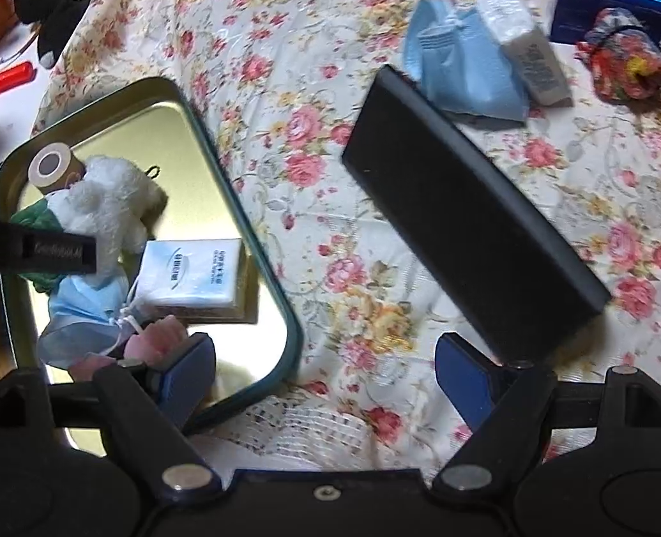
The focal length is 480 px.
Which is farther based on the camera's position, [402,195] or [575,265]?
[402,195]

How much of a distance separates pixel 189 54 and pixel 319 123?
169 millimetres

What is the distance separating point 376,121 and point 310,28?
13.9cm

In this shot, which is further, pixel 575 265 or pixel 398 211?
pixel 398 211

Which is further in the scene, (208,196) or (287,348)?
(208,196)

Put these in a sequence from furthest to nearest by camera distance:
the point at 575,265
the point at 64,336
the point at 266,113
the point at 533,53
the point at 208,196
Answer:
the point at 208,196 > the point at 266,113 > the point at 64,336 > the point at 533,53 > the point at 575,265

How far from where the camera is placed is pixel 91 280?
0.296 meters

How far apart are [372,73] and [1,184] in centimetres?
33.9

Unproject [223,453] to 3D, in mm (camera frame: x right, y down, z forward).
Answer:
(-58, 102, 245)

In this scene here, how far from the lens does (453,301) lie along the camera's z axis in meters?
0.243

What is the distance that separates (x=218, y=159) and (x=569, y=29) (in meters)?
0.287

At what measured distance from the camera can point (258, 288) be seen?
1.040 feet

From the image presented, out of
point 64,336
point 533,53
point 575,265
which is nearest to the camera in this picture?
point 575,265

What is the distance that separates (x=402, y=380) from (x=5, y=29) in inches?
26.74

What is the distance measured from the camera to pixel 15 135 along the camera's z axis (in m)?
0.419

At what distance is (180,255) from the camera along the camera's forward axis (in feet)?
1.009

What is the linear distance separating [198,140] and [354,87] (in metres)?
0.147

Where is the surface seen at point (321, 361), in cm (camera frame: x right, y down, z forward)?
(-0.5, 5.4, 27.5)

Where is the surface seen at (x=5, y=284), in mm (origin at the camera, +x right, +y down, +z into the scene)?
(-252, 18, 309)

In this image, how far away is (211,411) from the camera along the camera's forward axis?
26.7cm

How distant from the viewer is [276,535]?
50 mm

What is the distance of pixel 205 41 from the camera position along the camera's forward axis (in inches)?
14.11

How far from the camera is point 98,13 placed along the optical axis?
381mm
